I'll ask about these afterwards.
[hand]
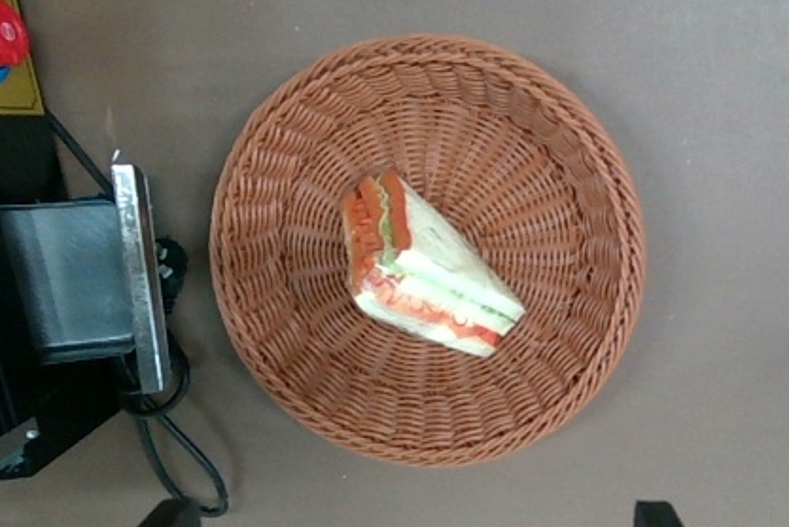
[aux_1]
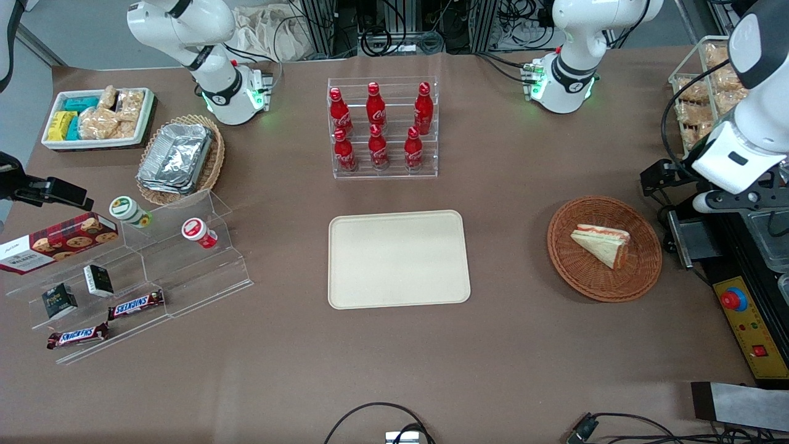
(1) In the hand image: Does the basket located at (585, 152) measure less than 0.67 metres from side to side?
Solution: Yep.
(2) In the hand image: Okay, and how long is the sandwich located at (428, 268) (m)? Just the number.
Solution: 0.147
